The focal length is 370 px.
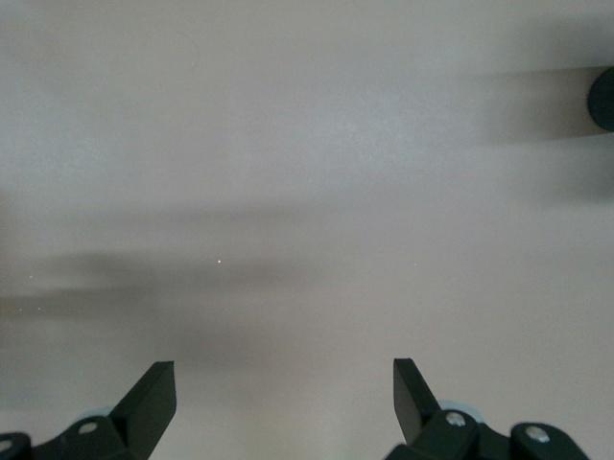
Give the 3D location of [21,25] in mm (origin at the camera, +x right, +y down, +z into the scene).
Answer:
(-419, -300, 537)

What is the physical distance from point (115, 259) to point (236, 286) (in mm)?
200

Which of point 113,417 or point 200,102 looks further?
point 200,102

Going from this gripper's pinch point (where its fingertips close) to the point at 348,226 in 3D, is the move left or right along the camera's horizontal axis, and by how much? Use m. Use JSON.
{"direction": "right", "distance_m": 0.072}

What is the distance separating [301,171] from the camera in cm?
57.0

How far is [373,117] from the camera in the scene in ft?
1.823

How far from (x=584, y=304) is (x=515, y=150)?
281 mm

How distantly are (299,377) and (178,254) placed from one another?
288 mm

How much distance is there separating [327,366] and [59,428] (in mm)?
490

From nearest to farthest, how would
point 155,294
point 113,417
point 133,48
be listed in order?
1. point 113,417
2. point 133,48
3. point 155,294

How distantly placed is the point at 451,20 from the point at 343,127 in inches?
8.46

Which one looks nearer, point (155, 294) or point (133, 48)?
point (133, 48)

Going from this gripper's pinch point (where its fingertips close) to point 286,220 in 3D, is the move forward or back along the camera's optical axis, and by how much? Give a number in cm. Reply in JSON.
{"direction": "forward", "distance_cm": 42.0}

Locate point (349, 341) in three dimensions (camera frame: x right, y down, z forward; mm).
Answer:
(67, 183, 617)

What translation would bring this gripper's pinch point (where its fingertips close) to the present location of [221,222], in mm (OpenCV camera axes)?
(-128, -73, 422)

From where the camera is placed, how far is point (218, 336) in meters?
0.618

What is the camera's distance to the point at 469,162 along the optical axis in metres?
0.565

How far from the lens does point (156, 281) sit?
603 millimetres

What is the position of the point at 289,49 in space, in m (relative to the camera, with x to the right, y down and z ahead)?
(-0.029, -0.267, 0.540)

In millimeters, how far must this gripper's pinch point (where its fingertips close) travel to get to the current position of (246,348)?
486

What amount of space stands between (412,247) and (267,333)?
274 millimetres

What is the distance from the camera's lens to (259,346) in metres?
0.620

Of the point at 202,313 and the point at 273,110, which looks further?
the point at 202,313

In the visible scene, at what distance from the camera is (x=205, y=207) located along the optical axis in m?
0.581

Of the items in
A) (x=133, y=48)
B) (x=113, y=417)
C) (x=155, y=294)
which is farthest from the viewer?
(x=155, y=294)

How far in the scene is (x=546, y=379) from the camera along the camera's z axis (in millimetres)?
624

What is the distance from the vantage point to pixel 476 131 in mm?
557
